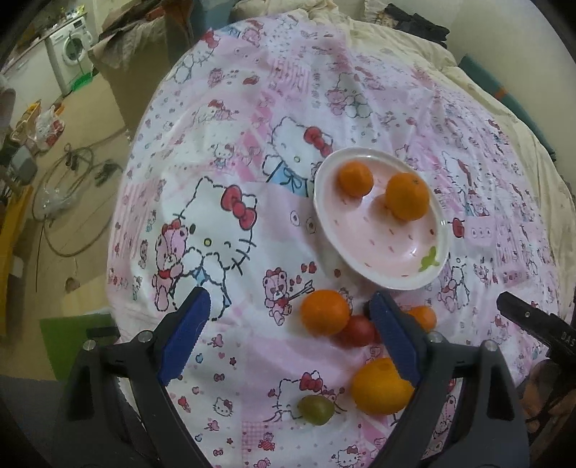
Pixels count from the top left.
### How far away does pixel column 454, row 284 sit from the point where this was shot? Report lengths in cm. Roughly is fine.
approx. 23 centimetres

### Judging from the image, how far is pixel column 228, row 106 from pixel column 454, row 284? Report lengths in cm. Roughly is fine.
approx. 40 centimetres

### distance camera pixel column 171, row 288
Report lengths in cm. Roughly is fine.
approx. 17 centimetres

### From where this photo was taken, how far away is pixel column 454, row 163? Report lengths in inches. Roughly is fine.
approx. 13 inches

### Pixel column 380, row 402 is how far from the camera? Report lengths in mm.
approx. 135 millimetres

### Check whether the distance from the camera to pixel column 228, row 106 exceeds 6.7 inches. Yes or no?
yes

